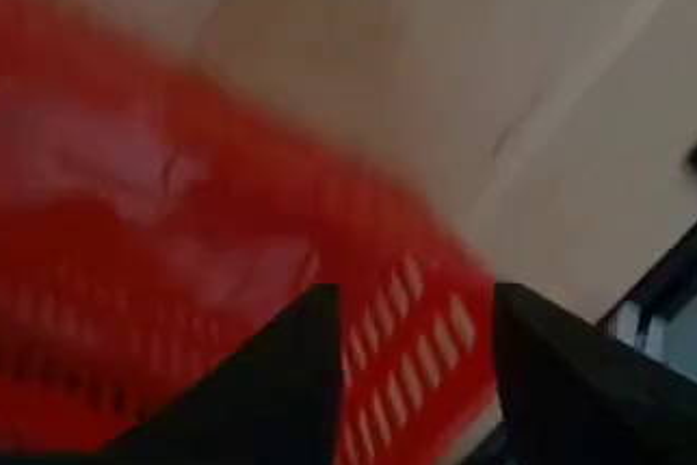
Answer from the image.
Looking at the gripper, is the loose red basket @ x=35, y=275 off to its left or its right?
Left.
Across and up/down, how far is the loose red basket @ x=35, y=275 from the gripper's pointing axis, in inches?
Left by 4.1 inches / down by 1.4 inches.
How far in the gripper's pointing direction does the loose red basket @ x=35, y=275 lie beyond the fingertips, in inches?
3.4 inches.
